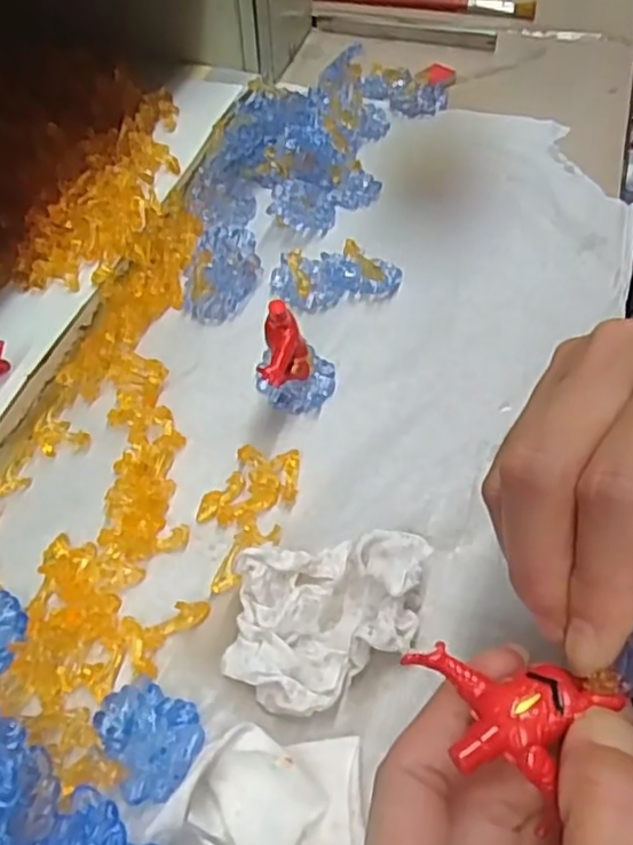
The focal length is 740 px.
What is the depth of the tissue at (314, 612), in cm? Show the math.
Endpoints: (236, 622), (419, 622)
True span: about 5.9 cm
Span in the image = 419 - 236 = 183 px
Depth = focal length * true span / span in the image = 740 * 5.9 / 183 = 23.9 cm
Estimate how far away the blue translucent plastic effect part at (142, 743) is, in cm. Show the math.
Endpoints: (122, 687), (167, 799)
True span: about 3.6 cm
Span in the image = sqrt((167 - 122)^2 + (799 - 687)^2) = 121 px
Depth = focal length * true span / span in the image = 740 * 3.6 / 121 = 22.0 cm
